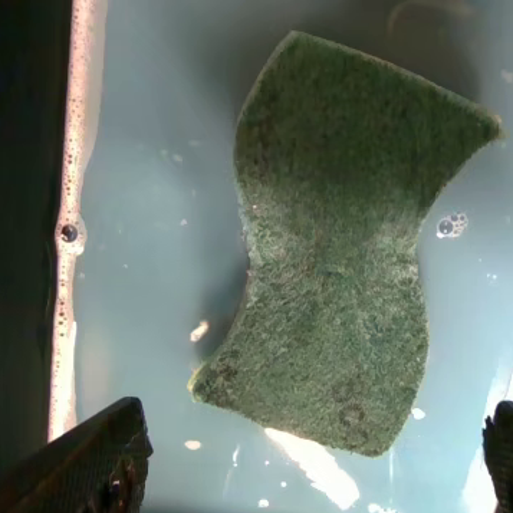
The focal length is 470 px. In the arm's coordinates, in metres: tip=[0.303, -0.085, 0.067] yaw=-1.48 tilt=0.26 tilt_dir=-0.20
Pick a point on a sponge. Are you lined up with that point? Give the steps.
Sponge: at (358, 137)
Spot straight below the gripper: (303, 340)
Gap right in the picture ≈ 0.015 m
Gap up in the picture ≈ 0.060 m
Picture right, in the arm's axes = (cos(yaw), sin(yaw)) = (cos(-1.48), sin(-1.48)) = (0.091, -0.996)
Picture up, in the arm's axes = (-sin(yaw), cos(yaw)) = (0.996, 0.091)
Move = gap right · picture right + gap up · picture up = 0.015 · (0.091, -0.996) + 0.060 · (0.996, 0.091) = (0.061, -0.009) m
Target = tip + move = (0.303, -0.085) + (0.061, -0.009) = (0.364, -0.094) m
Length of the move = √(0.061² + (-0.009)²) = 0.062 m
Lined up (within 0.02 m)? 0.062 ≥ 0.02, so no
